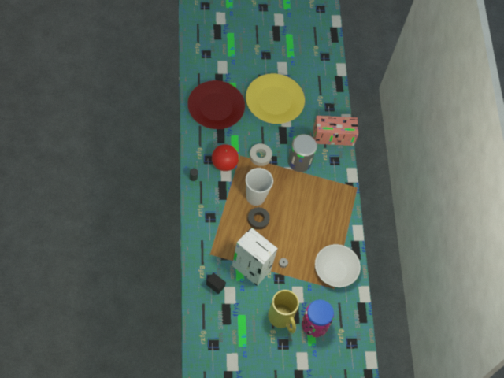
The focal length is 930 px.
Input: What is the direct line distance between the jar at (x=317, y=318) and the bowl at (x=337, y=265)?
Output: I get 0.24 meters.
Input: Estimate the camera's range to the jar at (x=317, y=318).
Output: 2.50 meters or so.
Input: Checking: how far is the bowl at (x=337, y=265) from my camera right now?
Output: Approximately 2.69 meters.
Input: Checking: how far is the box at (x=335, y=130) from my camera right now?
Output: It's about 2.82 meters away.
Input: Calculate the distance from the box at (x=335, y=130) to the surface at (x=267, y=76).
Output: It's about 0.30 meters.
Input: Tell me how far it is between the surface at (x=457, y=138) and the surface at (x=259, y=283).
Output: Roughly 0.73 meters.
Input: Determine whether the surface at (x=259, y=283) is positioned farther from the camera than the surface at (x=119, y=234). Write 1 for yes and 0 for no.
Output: 0
